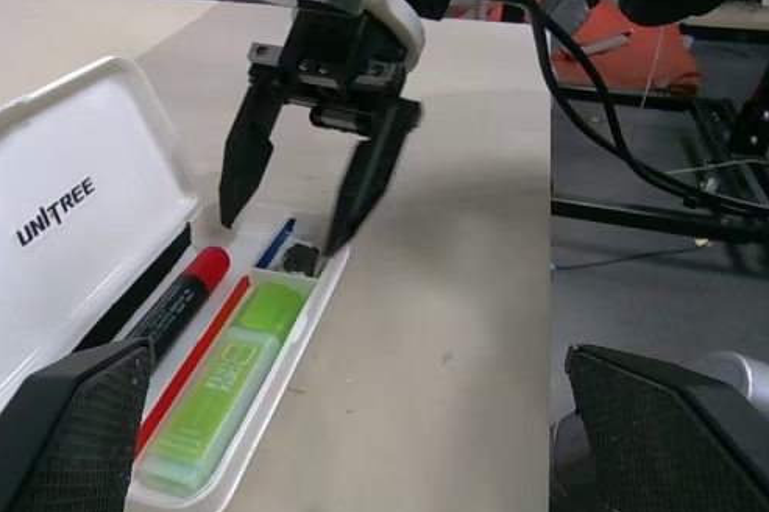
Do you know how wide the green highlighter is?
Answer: approximately 0.025 meters
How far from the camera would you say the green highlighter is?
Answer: approximately 0.218 meters
